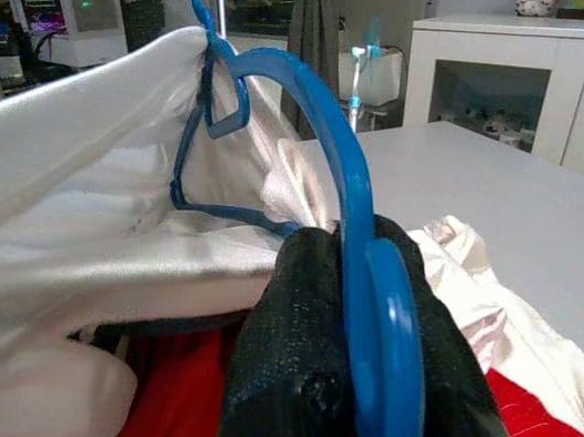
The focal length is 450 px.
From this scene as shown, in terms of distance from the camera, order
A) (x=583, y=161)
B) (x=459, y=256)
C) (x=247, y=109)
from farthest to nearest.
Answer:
(x=583, y=161)
(x=459, y=256)
(x=247, y=109)

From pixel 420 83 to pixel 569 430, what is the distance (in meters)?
0.92

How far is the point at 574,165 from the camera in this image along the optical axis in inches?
36.85

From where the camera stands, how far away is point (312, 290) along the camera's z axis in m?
0.07

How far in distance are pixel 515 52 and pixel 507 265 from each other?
0.65 m

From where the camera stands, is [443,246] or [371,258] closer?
[371,258]

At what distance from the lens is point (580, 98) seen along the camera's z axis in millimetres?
885

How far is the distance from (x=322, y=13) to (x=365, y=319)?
146.9cm

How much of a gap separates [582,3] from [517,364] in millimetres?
1107

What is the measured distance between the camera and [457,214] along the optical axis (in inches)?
22.35

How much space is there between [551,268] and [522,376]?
20.8 centimetres

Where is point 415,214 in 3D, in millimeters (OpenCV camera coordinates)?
(157, -5, 567)

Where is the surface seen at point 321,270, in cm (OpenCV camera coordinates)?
(0.5, 0.8, 7.3)

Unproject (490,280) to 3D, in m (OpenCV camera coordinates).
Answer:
(0.186, 0.058, 0.419)

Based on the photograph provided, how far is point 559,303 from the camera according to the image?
16.32 inches

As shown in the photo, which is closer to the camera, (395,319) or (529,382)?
(395,319)

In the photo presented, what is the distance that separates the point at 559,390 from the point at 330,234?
0.961ft

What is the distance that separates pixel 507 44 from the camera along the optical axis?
3.016 ft

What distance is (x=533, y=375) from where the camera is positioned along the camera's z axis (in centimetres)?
30.1

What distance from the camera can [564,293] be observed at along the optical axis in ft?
1.40

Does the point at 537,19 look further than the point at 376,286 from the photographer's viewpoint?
Yes

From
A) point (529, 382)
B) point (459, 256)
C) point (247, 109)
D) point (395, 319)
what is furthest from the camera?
point (459, 256)

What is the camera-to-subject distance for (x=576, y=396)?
0.31m
